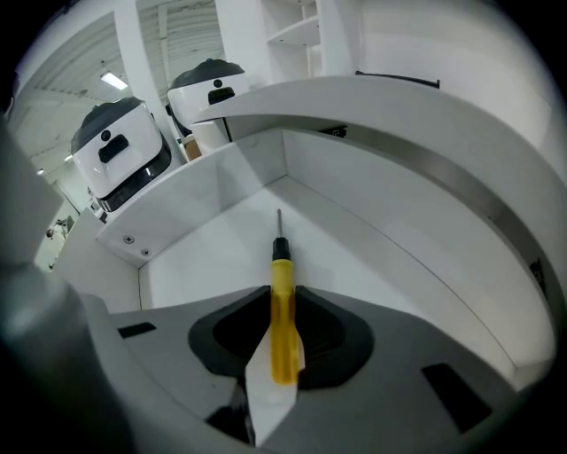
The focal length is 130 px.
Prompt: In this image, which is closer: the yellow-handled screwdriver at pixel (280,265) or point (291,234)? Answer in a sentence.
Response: Between the yellow-handled screwdriver at pixel (280,265) and point (291,234), the one more in the foreground is the yellow-handled screwdriver at pixel (280,265).

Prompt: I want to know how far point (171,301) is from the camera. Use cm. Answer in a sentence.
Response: From where the picture was taken, point (171,301) is about 9.6 cm away.

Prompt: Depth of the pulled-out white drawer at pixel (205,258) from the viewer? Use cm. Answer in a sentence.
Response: The estimated depth of the pulled-out white drawer at pixel (205,258) from the camera is 12.4 cm.

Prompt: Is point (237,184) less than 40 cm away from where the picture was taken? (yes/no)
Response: Yes

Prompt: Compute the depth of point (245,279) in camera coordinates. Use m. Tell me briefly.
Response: The camera sees point (245,279) at a depth of 0.106 m.

